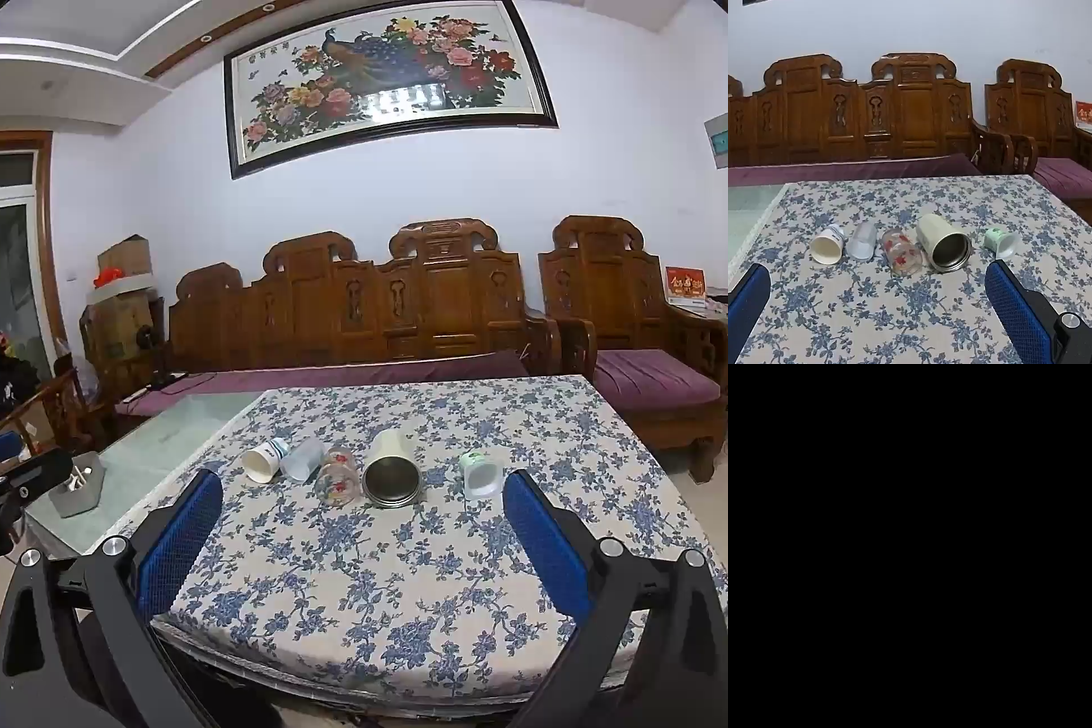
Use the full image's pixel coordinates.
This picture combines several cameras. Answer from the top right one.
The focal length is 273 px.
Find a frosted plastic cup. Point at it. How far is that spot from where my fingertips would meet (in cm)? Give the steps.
Where the fingertips would meet: pixel (878, 259), depth: about 13.1 cm
Frosted plastic cup: pixel (862, 242), depth: about 58.2 cm
Ahead = object depth - fingertip depth = 58.2 - 13.1 = 45.1 cm
Right of the fingertips: about -3.4 cm
Down from the fingertips: about 8.2 cm
Straight-line distance = sqrt(ahead^2 + right^2 + down^2) = sqrt(45.1^2 + (-3.4)^2 + 8.2^2) = 46.0 cm
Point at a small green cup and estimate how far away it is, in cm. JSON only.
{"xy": [1001, 243], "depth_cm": 55.8}
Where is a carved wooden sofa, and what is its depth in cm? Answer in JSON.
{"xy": [835, 122], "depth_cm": 164.0}
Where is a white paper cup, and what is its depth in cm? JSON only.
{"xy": [827, 245], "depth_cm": 57.2}
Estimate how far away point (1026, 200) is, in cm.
81.9
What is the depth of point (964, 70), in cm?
157.5
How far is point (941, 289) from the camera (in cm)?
49.6
